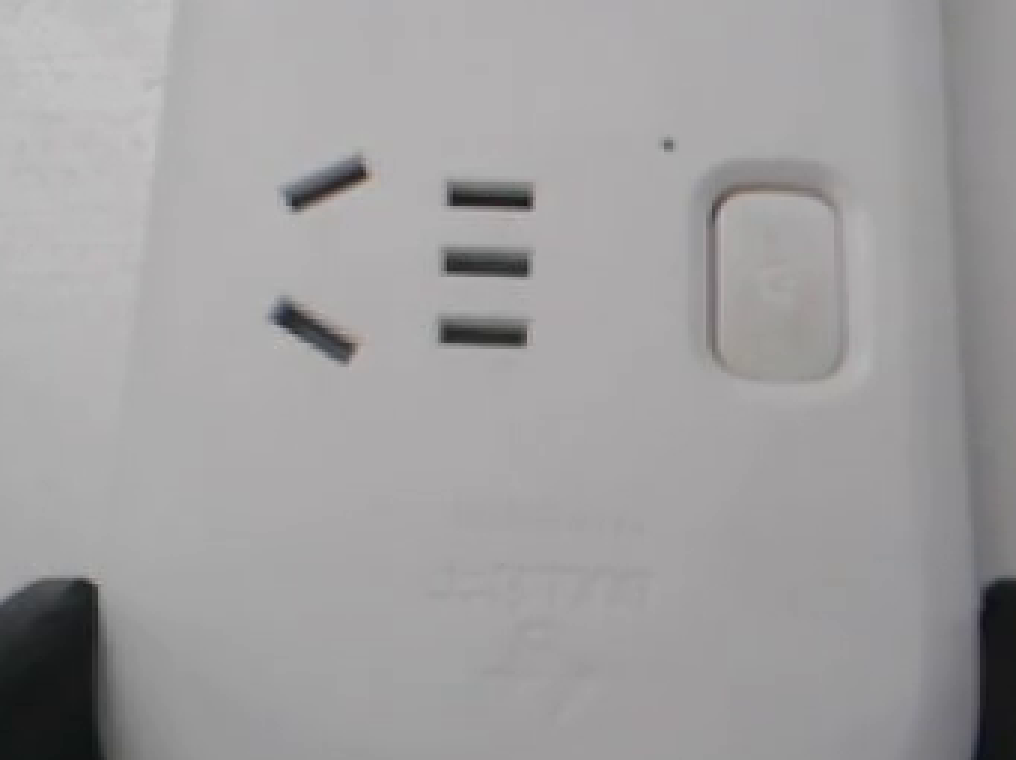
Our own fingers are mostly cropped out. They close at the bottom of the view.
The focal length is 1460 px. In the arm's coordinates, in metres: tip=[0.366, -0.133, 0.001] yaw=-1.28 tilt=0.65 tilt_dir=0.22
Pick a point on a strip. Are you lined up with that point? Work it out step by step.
Strip: at (540, 451)
Spot straight below the gripper: (551, 745)
Error right in the picture: about -0.001 m
Error up in the picture: about 0.021 m
Picture right, in the arm's axes = (cos(yaw), sin(yaw)) = (cos(-1.28), sin(-1.28)) = (0.287, -0.958)
Picture up, in the arm's axes = (-sin(yaw), cos(yaw)) = (0.958, 0.287)
Move = error right * picture right + error up * picture up = -0.001 * (0.287, -0.958) + 0.021 * (0.958, 0.287) = (0.020, 0.007) m
Goal = tip + move = (0.366, -0.133) + (0.020, 0.007) = (0.386, -0.126) m
Length of the move = sqrt(0.020^2 + 0.007^2) = 0.021 m
Lined up (within 0.02 m)? 0.021 >= 0.02, so no
